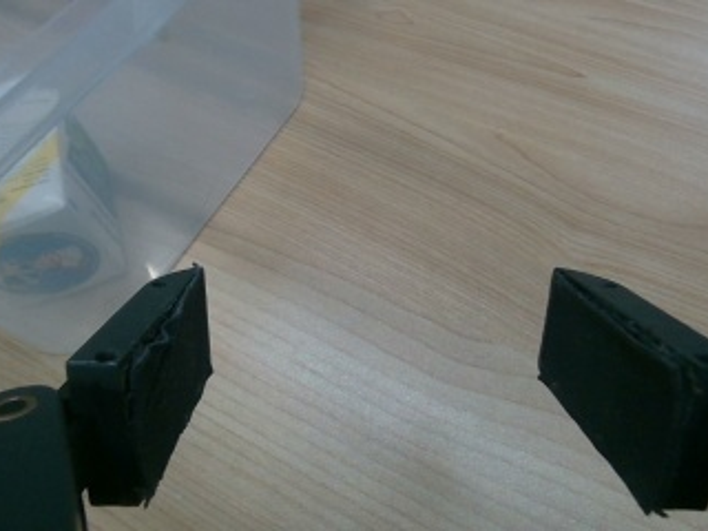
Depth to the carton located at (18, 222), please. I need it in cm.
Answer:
14.0 centimetres.
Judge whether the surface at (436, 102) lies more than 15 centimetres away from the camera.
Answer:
Yes.
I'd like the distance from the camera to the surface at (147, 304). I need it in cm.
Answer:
8.0 centimetres.
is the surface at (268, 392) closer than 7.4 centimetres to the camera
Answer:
No.
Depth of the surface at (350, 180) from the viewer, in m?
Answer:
0.211 metres.
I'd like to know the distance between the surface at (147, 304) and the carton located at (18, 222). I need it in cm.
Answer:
9.2 centimetres.
